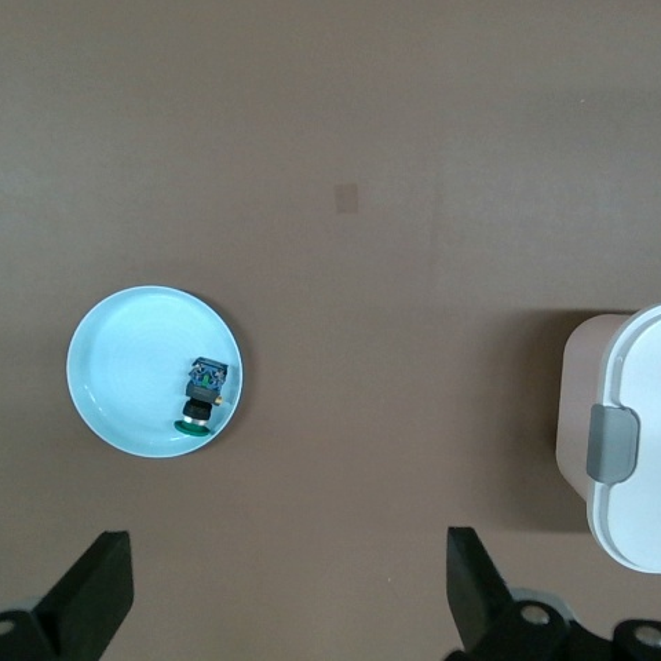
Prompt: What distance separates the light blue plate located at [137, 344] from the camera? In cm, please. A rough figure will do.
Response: 57

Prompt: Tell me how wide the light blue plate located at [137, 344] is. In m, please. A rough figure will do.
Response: 0.18

